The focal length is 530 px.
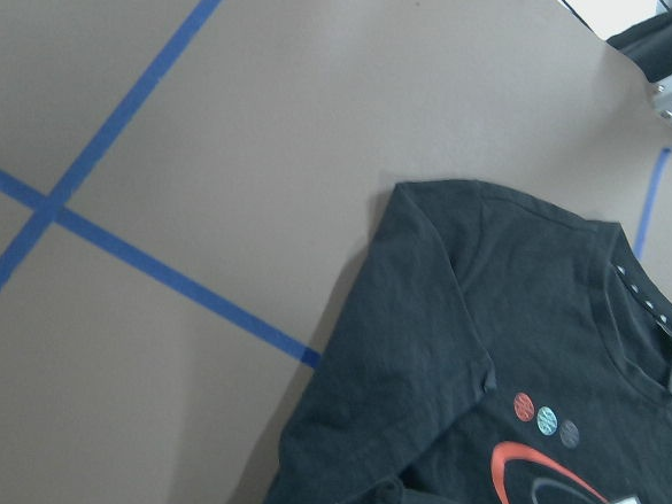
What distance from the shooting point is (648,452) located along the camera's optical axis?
415 millimetres

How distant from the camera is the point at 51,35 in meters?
0.309

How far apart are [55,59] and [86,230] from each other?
101 mm

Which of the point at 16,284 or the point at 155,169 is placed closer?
the point at 16,284

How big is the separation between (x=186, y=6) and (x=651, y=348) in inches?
17.48

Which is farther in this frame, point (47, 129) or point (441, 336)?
point (441, 336)

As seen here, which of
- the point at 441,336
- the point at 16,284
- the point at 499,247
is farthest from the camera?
the point at 499,247

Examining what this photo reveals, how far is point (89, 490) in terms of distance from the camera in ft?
0.882

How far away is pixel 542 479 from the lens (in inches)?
14.50

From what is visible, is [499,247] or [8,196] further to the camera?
[499,247]

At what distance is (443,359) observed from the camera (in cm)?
35.4

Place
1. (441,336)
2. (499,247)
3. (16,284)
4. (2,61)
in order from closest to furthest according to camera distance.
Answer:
(16,284), (2,61), (441,336), (499,247)

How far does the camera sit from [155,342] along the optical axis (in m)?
0.296

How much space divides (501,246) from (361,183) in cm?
12.0

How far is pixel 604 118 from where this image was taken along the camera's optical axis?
19.07 inches

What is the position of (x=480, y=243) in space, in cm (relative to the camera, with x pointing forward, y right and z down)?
(39.5, 10.8, -0.6)

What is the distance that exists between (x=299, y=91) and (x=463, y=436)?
257 mm

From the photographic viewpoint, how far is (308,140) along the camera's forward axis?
361 mm

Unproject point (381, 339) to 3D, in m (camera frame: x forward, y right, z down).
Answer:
(0.333, 0.029, 0.055)

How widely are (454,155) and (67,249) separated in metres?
0.273

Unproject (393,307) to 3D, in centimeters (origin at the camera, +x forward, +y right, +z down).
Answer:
(34.4, 3.7, 3.6)

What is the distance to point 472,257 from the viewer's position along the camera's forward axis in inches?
15.30

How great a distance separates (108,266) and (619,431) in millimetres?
386
